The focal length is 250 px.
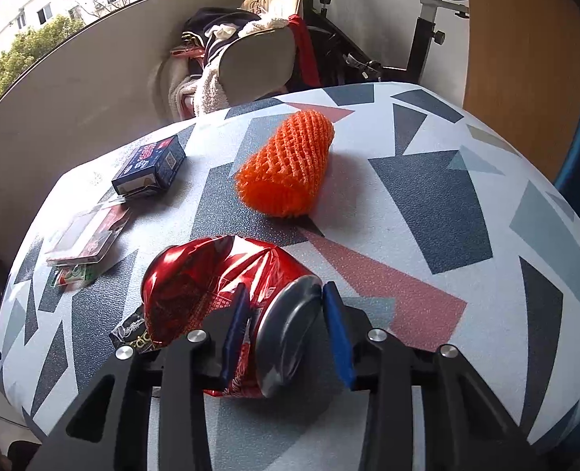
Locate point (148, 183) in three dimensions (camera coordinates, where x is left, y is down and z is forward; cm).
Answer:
(17.3, -6.2, 25.9)

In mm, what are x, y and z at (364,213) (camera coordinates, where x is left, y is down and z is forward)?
(-62, -18, 195)

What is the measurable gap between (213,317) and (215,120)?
399mm

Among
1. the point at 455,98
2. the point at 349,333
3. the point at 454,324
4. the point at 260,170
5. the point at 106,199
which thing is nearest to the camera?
the point at 349,333

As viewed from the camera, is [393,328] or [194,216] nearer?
[393,328]

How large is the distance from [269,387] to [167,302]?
2.79 inches

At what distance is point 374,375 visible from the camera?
2.55 inches

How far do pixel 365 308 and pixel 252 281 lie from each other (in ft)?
0.247

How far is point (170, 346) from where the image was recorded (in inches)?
2.73

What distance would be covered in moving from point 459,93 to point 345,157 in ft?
3.278

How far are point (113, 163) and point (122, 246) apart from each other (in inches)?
11.67

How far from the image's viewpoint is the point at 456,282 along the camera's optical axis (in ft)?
0.461

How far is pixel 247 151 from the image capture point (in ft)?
0.962

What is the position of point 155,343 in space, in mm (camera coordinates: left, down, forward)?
(78, 64, 117)

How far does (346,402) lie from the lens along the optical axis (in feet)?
0.366

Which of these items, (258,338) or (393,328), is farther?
(393,328)

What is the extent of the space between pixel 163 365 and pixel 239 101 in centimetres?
80.7

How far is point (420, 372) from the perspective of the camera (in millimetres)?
65

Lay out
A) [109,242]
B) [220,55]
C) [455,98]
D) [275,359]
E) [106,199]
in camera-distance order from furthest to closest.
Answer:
1. [455,98]
2. [220,55]
3. [106,199]
4. [109,242]
5. [275,359]

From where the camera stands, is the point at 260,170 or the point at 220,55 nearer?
the point at 260,170

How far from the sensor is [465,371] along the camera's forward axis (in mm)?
55

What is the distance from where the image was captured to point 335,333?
9.2 cm

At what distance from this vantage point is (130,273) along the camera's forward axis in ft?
0.657
